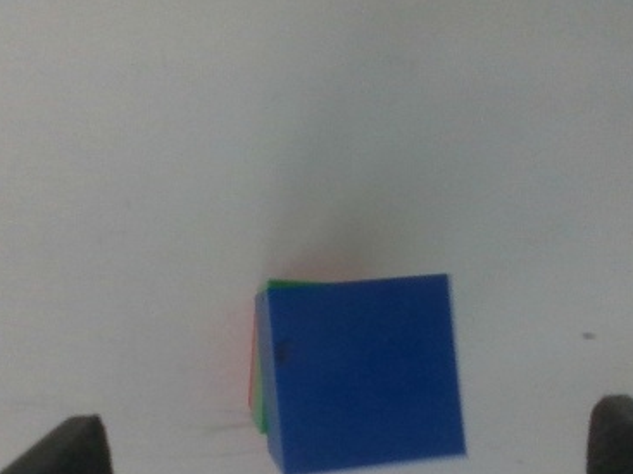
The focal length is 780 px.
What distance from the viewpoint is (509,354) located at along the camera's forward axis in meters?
0.360

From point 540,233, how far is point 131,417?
0.205 m

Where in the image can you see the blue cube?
(364, 374)

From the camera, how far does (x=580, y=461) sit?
0.360m

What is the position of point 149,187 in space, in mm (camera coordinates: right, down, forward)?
(-73, -22, 344)

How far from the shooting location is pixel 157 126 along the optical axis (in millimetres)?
348

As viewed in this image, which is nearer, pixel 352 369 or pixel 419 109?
pixel 352 369

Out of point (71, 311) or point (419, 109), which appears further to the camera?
point (419, 109)

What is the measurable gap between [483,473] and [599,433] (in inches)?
9.96

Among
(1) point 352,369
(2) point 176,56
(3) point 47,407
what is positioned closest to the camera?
(1) point 352,369

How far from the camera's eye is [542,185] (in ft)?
1.230

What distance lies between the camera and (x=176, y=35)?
0.354 m

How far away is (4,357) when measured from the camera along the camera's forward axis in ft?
1.073

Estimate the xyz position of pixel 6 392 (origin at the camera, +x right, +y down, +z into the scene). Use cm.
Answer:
(-12.8, 6.4, 32.5)

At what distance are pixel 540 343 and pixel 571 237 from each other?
5.4 centimetres

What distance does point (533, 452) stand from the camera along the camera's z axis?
356mm

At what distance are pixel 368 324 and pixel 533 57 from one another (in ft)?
0.725

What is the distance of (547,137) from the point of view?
37.9cm
